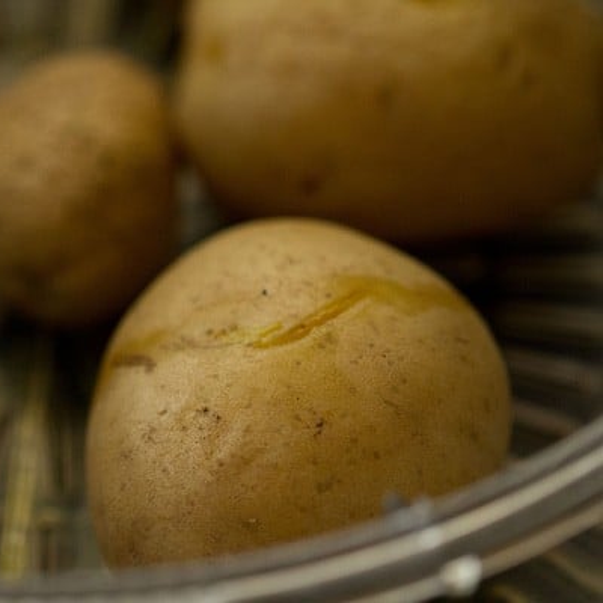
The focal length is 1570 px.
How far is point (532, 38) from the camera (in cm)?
23.4
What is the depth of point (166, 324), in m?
0.21
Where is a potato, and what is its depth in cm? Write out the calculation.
Pixel: (285, 394)
Opposite edges: (89, 457), (484, 330)
Size in the image = sqrt((484 - 89)^2 + (457 - 330)^2) = 415 px
Real size: about 5.4 cm
Distance = focal length * real size / size in the image = 1570 * 5.4 / 415 = 20.4 cm
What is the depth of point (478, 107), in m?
0.23
